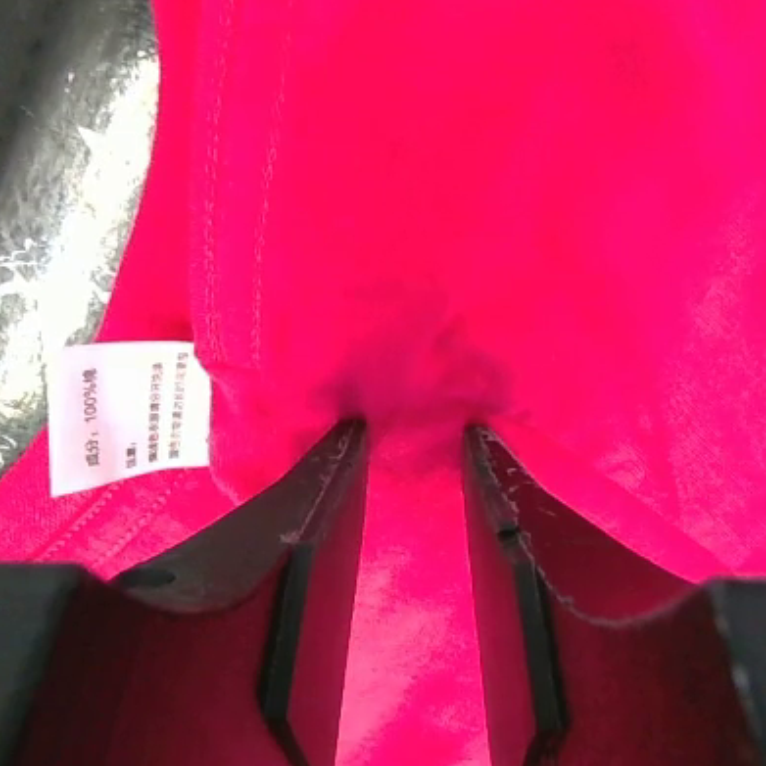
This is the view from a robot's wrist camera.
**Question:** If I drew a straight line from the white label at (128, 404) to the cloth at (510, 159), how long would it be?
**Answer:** 8.0 cm

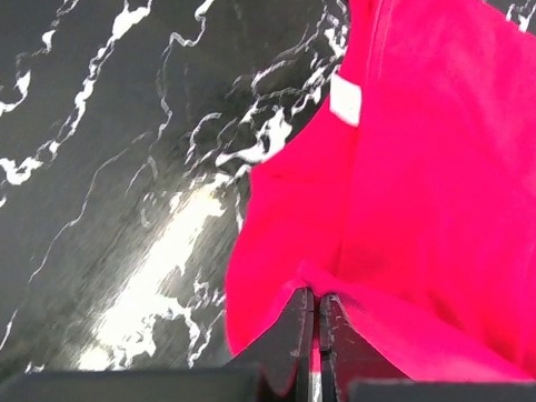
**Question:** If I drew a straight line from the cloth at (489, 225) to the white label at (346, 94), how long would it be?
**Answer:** 13.6 cm

